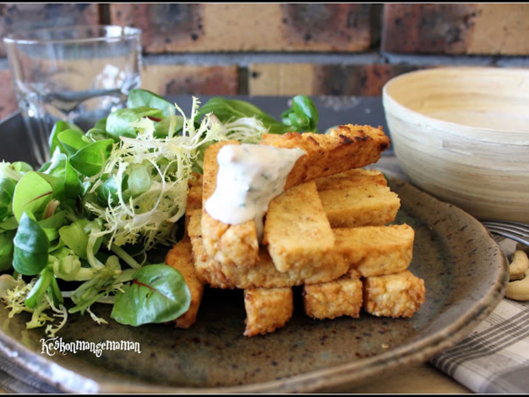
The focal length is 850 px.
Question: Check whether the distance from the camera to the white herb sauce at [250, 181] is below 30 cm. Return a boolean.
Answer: false

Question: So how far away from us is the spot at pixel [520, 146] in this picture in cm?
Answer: 45.2 cm

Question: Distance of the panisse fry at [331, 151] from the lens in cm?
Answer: 42.8 cm

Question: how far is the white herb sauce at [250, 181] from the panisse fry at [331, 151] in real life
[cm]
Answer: 6.7 cm

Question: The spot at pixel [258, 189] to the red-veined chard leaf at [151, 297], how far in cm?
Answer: 6.7 cm

